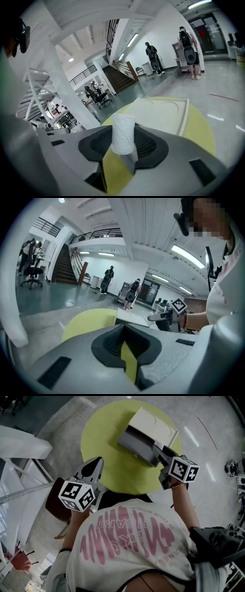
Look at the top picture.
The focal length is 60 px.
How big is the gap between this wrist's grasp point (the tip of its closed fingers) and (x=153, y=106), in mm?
168

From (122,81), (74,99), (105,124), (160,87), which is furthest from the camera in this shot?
(122,81)

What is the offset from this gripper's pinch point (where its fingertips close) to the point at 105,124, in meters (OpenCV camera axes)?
(-0.134, 0.155, 0.310)

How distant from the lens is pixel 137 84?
283.1cm

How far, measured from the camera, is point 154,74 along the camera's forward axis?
2858mm

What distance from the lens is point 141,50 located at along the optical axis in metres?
2.96

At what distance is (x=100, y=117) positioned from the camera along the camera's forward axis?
167.1 centimetres

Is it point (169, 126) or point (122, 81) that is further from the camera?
point (122, 81)

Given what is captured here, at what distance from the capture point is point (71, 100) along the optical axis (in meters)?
0.84

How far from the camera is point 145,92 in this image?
5.225ft

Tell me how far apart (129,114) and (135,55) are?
4689 mm

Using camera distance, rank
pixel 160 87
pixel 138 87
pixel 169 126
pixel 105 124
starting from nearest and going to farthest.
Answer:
pixel 169 126
pixel 105 124
pixel 160 87
pixel 138 87

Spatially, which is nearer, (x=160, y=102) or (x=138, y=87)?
(x=160, y=102)

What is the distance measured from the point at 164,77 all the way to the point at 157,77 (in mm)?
308

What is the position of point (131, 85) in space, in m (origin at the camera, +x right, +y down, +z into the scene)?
(0.438, -0.670, 3.152)

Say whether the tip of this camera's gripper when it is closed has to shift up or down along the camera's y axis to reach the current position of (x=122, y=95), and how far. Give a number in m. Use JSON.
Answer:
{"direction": "up", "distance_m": 0.142}

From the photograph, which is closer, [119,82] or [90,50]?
[119,82]

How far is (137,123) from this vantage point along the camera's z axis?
0.630 feet

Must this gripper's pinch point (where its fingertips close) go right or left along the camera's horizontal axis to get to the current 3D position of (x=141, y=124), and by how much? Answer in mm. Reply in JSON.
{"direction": "right", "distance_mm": 66}

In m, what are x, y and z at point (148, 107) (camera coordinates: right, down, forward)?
(0.104, 0.041, 0.230)

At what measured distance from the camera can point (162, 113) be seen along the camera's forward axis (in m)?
0.17

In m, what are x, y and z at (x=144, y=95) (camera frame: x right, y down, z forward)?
(0.536, -0.053, 1.406)

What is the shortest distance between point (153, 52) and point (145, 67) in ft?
3.89

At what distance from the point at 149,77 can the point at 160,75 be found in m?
0.64

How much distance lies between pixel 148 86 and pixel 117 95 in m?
1.67

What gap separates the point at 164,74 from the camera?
2000 mm

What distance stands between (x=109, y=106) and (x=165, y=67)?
3.34 m
